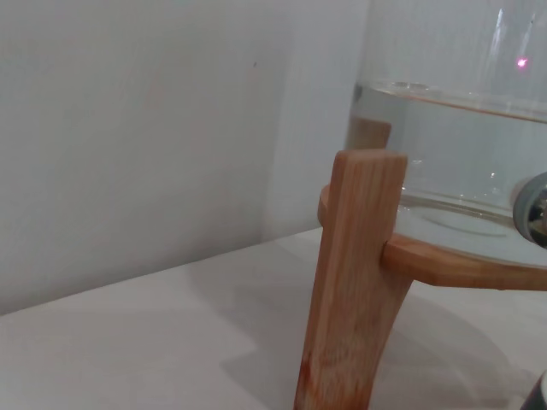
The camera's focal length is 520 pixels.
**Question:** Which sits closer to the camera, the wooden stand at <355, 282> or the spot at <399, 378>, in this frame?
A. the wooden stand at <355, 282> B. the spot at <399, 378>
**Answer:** A.

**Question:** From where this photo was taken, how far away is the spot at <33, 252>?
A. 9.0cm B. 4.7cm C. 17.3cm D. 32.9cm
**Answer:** D.

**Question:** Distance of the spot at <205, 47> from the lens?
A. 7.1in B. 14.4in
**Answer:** B.

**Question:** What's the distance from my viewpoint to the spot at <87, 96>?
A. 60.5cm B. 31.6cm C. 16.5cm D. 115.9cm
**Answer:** B.

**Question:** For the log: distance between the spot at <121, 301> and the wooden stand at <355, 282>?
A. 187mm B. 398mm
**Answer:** A.

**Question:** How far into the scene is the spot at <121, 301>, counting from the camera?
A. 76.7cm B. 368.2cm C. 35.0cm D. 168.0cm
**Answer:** C.

